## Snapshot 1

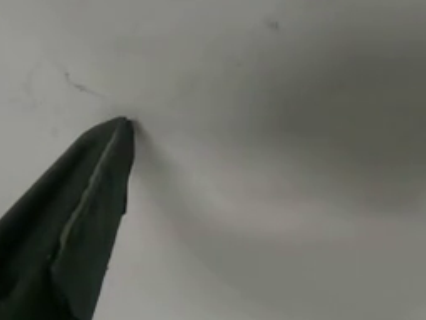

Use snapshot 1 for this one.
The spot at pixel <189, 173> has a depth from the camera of 15.6cm.
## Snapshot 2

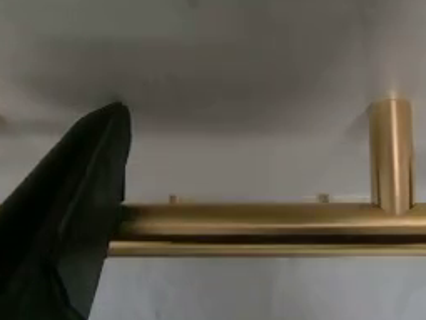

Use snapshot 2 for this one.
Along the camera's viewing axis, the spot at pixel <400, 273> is 46.7cm out.
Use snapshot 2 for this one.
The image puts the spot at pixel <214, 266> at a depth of 49.7cm.
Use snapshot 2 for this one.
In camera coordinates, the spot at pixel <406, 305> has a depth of 46.2cm.
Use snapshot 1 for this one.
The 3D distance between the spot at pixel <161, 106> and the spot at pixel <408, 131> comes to 6.4cm.
